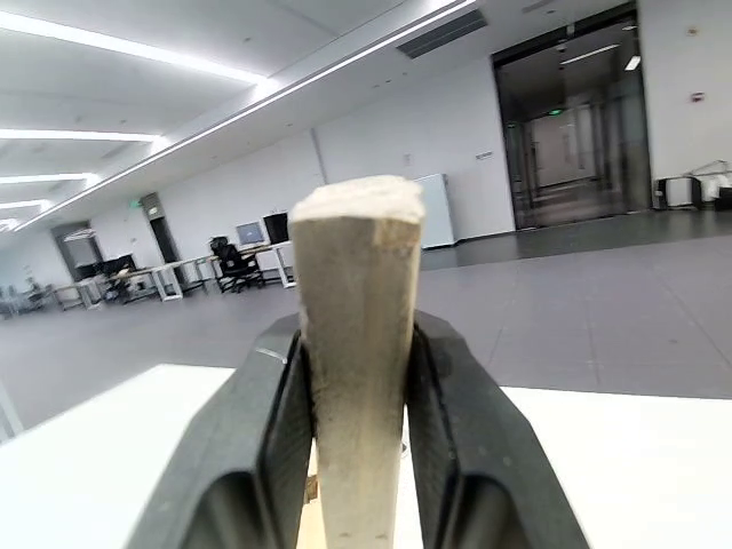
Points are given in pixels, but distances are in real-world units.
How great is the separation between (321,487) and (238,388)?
0.047 meters

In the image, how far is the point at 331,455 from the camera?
87mm

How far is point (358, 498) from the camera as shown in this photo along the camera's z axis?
0.095 metres

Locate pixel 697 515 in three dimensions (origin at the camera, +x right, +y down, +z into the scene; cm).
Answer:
(23.5, 15.6, 23.8)

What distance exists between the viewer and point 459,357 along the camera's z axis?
0.071 metres

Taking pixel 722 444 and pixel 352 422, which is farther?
pixel 722 444

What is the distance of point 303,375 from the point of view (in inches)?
2.98

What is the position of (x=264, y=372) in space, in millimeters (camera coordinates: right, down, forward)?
(-19, 15, 66)

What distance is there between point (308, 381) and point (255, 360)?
13 millimetres

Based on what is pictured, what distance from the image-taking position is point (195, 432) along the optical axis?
5.7cm

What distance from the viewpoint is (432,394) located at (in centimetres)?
6.4

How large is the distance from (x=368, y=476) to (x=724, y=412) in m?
0.415

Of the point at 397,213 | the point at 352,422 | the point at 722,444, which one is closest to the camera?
the point at 397,213

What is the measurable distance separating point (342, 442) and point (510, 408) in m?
0.042

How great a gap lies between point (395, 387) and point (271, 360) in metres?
0.027

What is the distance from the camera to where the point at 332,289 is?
6.6 cm

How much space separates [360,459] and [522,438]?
44 millimetres

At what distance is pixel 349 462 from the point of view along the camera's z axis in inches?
3.46

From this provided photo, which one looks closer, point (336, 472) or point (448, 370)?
point (448, 370)

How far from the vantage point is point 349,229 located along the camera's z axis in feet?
0.199

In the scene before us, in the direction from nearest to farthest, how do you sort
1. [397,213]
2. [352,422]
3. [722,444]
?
[397,213] < [352,422] < [722,444]

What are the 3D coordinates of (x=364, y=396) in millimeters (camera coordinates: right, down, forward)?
(0, 23, 77)
